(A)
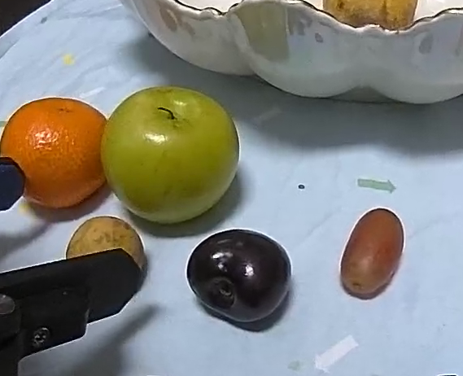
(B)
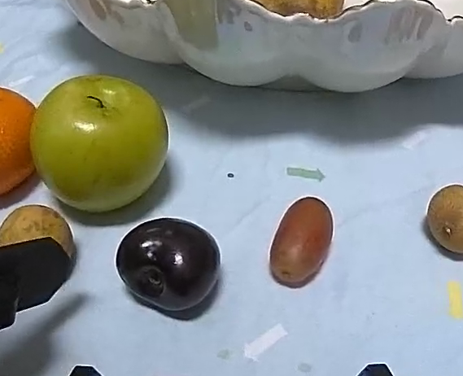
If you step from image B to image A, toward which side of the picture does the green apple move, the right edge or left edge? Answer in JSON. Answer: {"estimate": "right edge"}
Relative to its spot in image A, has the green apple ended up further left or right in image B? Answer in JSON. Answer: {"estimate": "left"}
